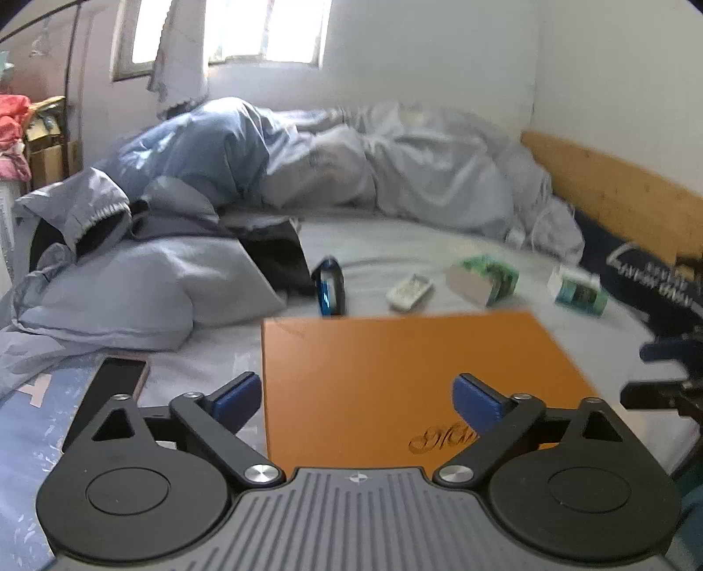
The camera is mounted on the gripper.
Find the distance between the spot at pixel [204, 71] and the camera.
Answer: 85.5 cm
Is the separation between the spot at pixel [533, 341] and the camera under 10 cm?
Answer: no
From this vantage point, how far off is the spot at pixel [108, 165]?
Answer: 75.0 cm
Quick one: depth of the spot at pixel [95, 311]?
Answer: 31.8 cm
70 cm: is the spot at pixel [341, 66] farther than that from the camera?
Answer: yes
